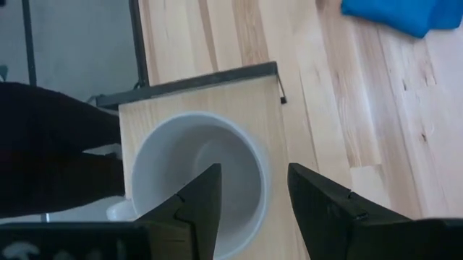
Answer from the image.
Side offset from my fingertips to the white mug? (in m) Format: JSON Count left as positive.
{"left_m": 0.043}
my fingertips and the blue cloth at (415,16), less than 0.2 meters apart? Format: JSON
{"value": false}
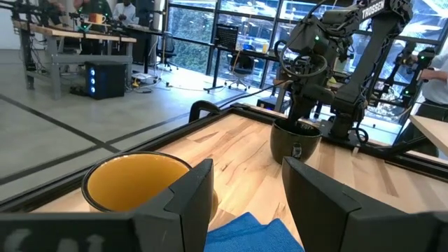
Side offset from my fingertips to the mug at (129,178)? (in m) Format: JSON Positive means left.
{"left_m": 0.128}
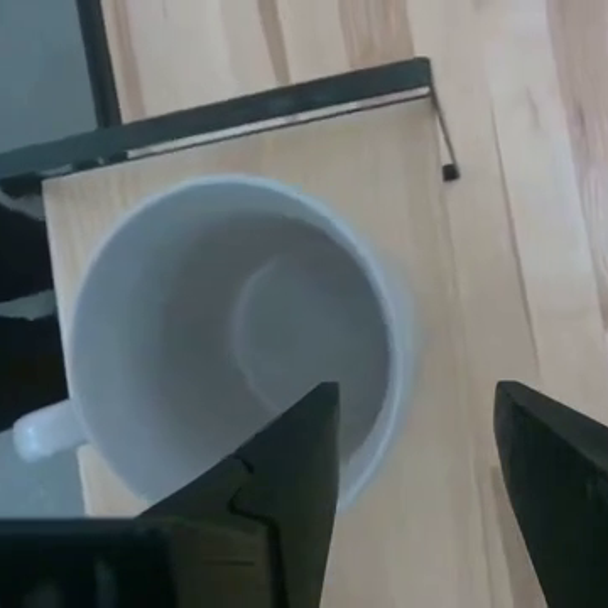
Side offset from my fingertips to the white mug? (in m) Format: JSON Positive means left.
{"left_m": 0.063}
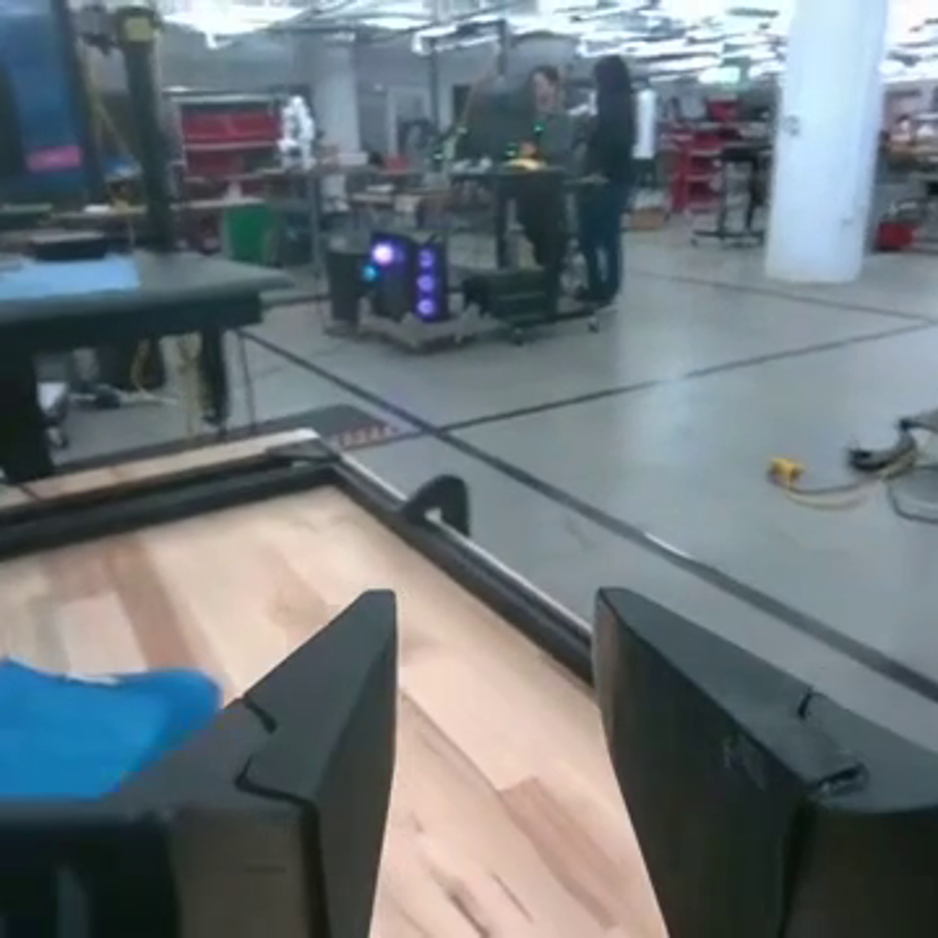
Side offset from my fingertips to the blue cloth at (50,733)? (in m) Format: JSON Use signs: + is left.
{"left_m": 0.212}
